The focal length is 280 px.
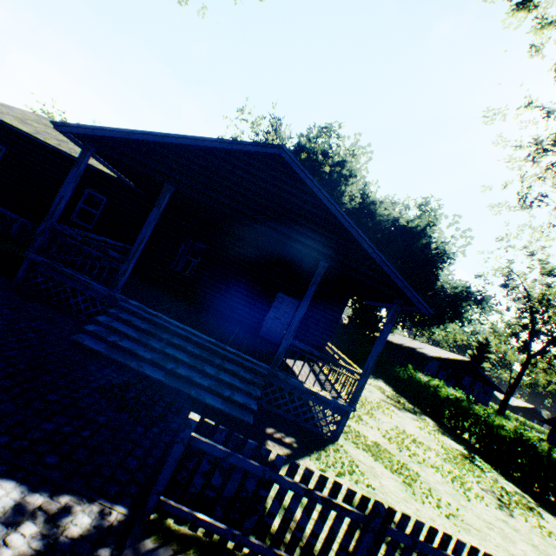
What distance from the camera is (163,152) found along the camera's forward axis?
26.1 feet

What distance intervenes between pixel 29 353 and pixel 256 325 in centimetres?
854

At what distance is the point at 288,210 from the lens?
809 cm

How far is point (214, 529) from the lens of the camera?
3270mm

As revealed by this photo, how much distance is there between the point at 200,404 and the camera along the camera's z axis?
20.9ft

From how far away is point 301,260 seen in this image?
9781 mm

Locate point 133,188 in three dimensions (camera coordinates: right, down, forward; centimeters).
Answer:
(-612, -377, 1176)

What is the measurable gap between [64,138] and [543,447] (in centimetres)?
2798

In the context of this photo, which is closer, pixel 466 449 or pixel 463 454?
pixel 463 454

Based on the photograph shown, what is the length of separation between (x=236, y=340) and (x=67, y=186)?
22.2 ft

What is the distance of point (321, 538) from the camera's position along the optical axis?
13.9 feet

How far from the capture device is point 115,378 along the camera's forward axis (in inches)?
226

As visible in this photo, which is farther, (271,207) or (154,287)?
(154,287)

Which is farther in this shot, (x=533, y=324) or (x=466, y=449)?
(x=533, y=324)

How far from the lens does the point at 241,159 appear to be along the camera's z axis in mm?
8070

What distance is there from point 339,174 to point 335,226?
133ft

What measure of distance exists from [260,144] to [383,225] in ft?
116

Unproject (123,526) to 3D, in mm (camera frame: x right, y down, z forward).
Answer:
(-1695, 2727, 3057)

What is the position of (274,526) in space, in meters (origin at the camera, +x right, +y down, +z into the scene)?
(-0.06, 3.60, 4.02)

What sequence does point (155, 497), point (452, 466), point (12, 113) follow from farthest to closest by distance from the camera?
1. point (12, 113)
2. point (452, 466)
3. point (155, 497)

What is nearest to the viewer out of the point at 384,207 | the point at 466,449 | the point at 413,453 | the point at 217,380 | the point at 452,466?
the point at 217,380

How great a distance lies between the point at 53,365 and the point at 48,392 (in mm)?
907

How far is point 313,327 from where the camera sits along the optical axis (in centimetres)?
1302
